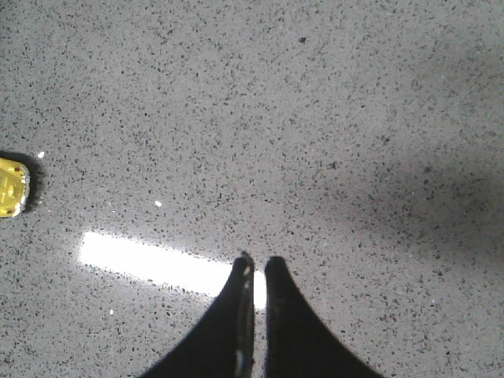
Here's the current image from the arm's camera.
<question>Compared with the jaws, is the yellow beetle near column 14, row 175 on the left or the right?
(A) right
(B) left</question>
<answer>(B)</answer>
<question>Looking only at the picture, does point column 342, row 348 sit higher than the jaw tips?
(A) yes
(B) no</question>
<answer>(B)</answer>
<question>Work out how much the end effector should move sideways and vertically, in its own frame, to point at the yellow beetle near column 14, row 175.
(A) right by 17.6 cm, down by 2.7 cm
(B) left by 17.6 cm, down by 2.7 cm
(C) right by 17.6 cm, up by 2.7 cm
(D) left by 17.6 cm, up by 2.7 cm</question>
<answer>(B)</answer>
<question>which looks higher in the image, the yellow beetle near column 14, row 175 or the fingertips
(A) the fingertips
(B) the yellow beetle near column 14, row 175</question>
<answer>(B)</answer>
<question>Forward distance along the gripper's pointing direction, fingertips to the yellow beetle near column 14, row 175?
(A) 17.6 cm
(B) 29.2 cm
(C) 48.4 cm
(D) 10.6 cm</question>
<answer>(A)</answer>
